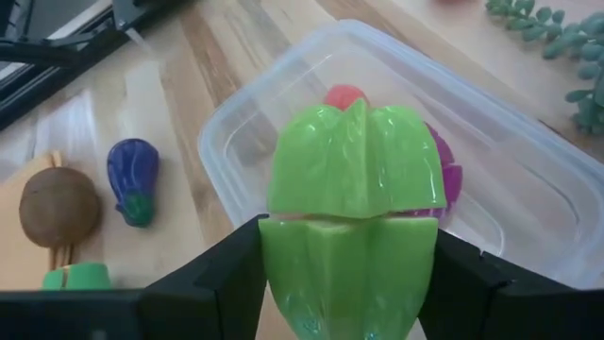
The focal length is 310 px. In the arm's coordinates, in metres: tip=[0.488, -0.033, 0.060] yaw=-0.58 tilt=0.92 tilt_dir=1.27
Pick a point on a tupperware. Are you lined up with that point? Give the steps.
Tupperware: at (527, 212)
Spot straight below the gripper: (333, 223)
Gap right in the image: about 0.082 m
Gap up in the image: about 0.019 m
Image right, in the arm's axes = (cos(yaw), sin(yaw)) = (cos(-0.58), sin(-0.58)) = (0.836, -0.548)
Image up, in the arm's axes = (-sin(yaw), cos(yaw)) = (0.548, 0.836)
Move = gap right * image right + gap up * image up = 0.082 * (0.836, -0.548) + 0.019 * (0.548, 0.836) = (0.079, -0.029) m
Target = tip + move = (0.488, -0.033) + (0.079, -0.029) = (0.567, -0.062) m
Distance to move = sqrt(0.079^2 + (-0.029)^2) = 0.084 m
Lined up (within 0.02 m)? 0.084 >= 0.02, so no
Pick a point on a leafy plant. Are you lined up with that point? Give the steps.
Leafy plant: at (576, 39)
Spot straight below the gripper: (333, 223)
Gap right in the image: about 0.130 m
Gap up in the image: about 0.109 m
Image right, in the arm's axes = (cos(yaw), sin(yaw)) = (cos(-0.58), sin(-0.58)) = (0.836, -0.548)
Image up, in the arm's axes = (-sin(yaw), cos(yaw)) = (0.548, 0.836)
Move = gap right * image right + gap up * image up = 0.130 * (0.836, -0.548) + 0.109 * (0.548, 0.836) = (0.168, 0.020) m
Target = tip + move = (0.488, -0.033) + (0.168, 0.020) = (0.656, -0.013) m
Distance to move = sqrt(0.168^2 + 0.020^2) = 0.169 m
Lined up (within 0.02 m)? 0.169 >= 0.02, so no
